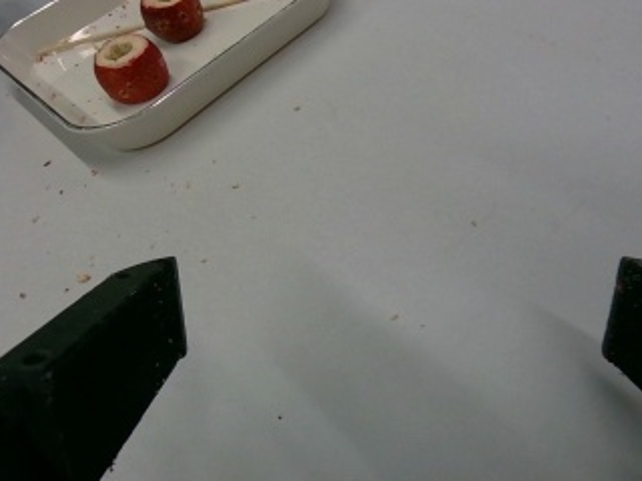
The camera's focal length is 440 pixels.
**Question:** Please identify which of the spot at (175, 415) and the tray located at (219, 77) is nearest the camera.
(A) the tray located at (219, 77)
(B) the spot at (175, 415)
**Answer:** B

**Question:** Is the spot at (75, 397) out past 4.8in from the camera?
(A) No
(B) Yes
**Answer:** A

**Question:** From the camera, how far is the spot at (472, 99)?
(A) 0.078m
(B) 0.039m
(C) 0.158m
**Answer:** C

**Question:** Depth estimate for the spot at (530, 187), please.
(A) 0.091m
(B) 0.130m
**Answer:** B

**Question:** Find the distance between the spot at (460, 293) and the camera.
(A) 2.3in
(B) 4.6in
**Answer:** B

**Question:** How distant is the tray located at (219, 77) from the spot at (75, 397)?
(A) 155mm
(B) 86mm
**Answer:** A

